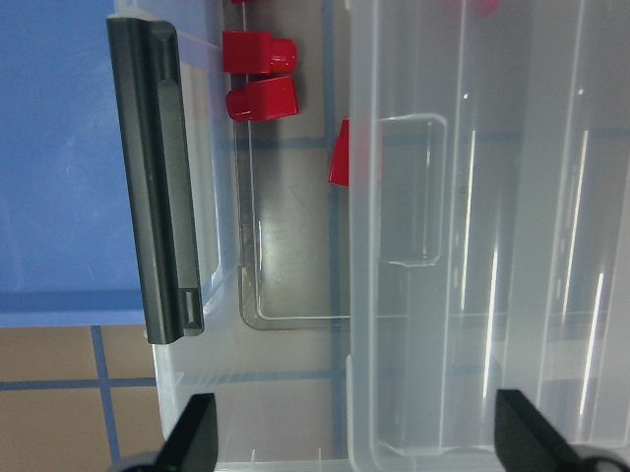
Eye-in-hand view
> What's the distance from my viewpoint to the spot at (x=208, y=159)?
0.34 m.
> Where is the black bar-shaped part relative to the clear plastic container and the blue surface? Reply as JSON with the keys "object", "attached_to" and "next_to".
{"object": "black bar-shaped part", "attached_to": "clear plastic container", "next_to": "blue surface"}
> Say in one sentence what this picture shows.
It shows a close view from above of clear plastic storage with red blocks, beside a flat blue surface.
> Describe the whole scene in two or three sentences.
A clear plastic container with a black latch or handle on its side is seen from above, with several red blocks in and around it. To the left is a flat blue surface, and the surface below is tan with blue lines crossing it. Dark gripper fingers show at the bottom edge of the photo.
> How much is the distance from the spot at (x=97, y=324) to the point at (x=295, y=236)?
0.20 m.
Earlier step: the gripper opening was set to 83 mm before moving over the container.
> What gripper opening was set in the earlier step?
83 mm
